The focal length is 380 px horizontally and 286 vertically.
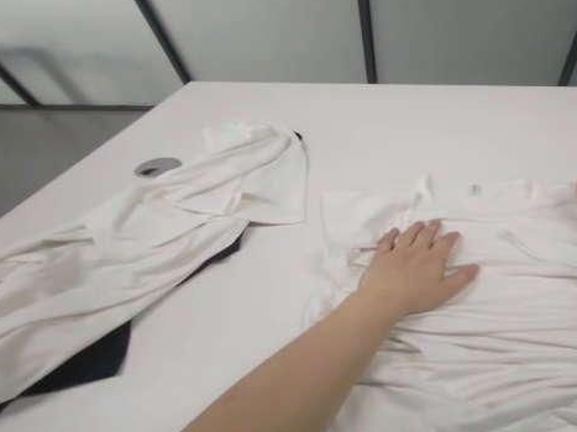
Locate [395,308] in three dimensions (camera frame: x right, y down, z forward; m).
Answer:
(0.100, 0.115, 0.355)

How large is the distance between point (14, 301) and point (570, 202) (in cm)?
62.8

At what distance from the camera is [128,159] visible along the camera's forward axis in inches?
29.59

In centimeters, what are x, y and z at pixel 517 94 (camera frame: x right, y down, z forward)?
(48.1, -34.9, 70.1)

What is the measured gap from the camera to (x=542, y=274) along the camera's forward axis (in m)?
0.36

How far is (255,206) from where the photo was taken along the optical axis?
54.9 cm

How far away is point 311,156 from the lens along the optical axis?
646 mm

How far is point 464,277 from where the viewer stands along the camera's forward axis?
15.04 inches

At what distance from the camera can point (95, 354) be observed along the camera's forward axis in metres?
0.46

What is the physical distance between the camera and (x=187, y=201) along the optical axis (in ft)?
1.87

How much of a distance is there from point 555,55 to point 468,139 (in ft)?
5.00

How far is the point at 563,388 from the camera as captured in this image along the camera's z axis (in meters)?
0.28

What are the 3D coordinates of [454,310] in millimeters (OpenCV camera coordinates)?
(164, 127, 364)

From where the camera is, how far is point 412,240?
432mm

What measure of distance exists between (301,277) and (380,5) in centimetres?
176.9
